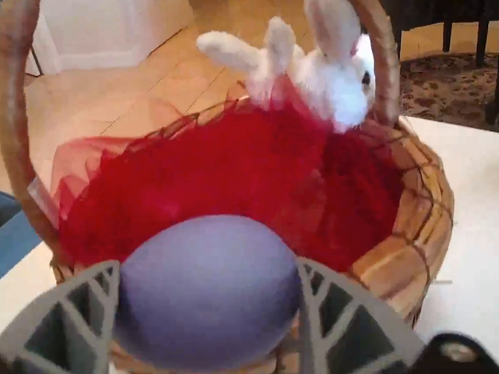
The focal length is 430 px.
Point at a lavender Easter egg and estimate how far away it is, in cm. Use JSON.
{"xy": [210, 290], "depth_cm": 10.2}
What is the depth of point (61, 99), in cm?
290.7
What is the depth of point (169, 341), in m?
0.101
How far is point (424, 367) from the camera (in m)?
0.067
